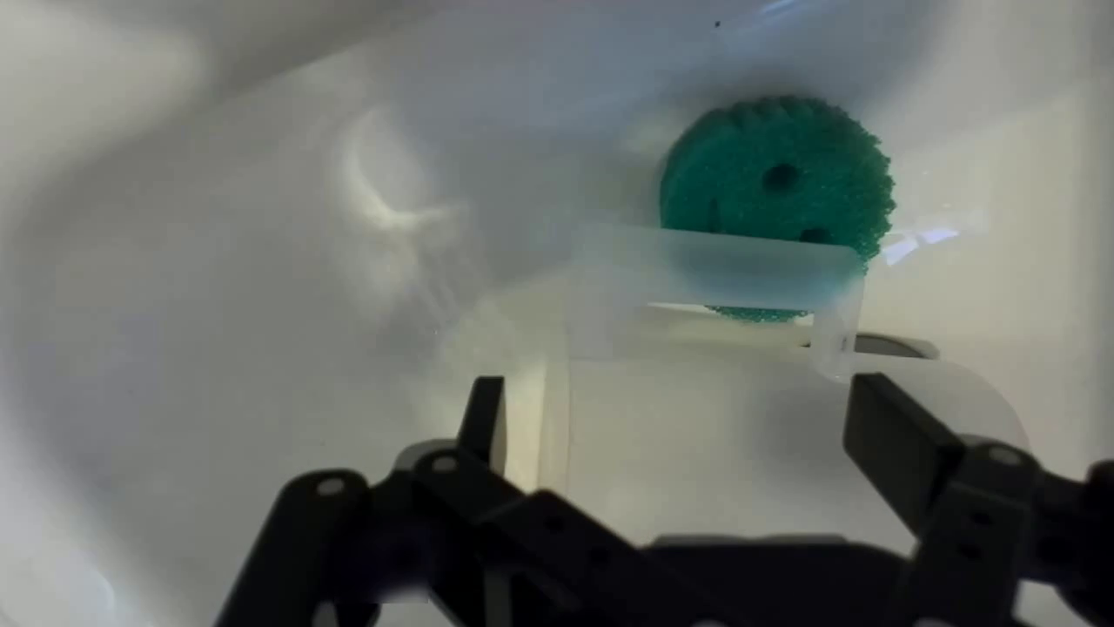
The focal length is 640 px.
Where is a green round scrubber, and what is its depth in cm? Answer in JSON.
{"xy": [775, 175], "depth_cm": 26.8}
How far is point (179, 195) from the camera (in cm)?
32.3
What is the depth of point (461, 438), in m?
0.127
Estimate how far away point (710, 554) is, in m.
0.094
